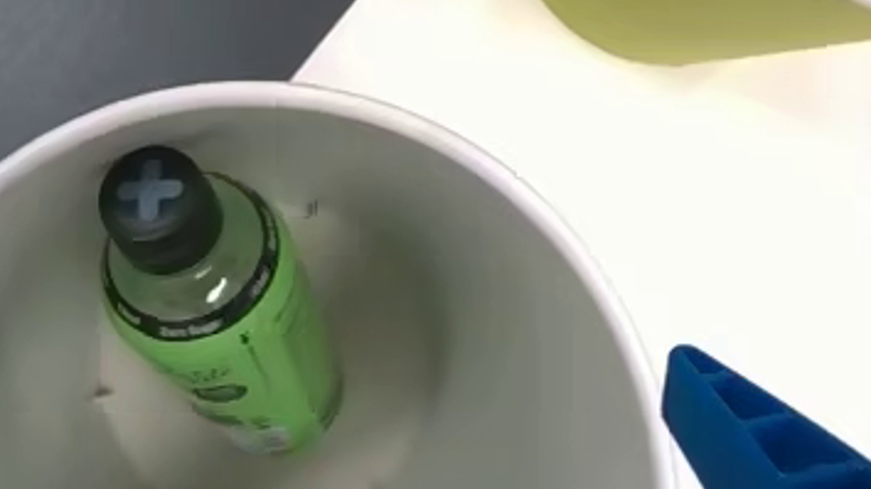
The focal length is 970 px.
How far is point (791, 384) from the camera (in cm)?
46.3
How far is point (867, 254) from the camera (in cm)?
47.2
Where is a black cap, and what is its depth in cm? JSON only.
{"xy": [156, 210], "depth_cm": 25.6}
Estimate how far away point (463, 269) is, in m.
0.336
